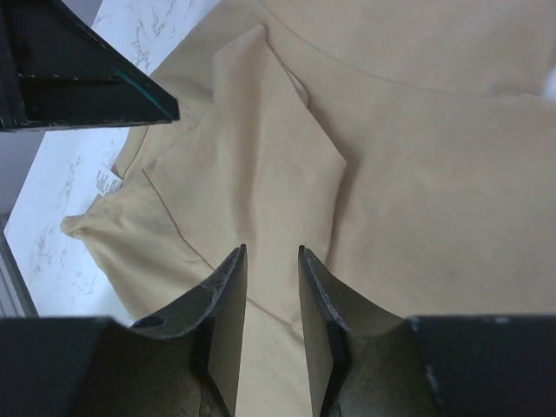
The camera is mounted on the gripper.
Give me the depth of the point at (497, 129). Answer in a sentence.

From the lens, the point at (497, 129) is about 17.3 centimetres away.

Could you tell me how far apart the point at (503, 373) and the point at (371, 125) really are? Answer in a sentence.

The point at (503, 373) and the point at (371, 125) are 19.2 centimetres apart.

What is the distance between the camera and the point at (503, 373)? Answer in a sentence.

The camera sees the point at (503, 373) at a depth of 3.1 centimetres.

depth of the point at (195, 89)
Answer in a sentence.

In camera coordinates, the point at (195, 89) has a depth of 28.5 centimetres.

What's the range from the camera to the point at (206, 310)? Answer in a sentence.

The camera sees the point at (206, 310) at a depth of 8.3 centimetres.

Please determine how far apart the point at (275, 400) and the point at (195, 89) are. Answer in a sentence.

The actual distance between the point at (275, 400) and the point at (195, 89) is close to 24.8 centimetres.

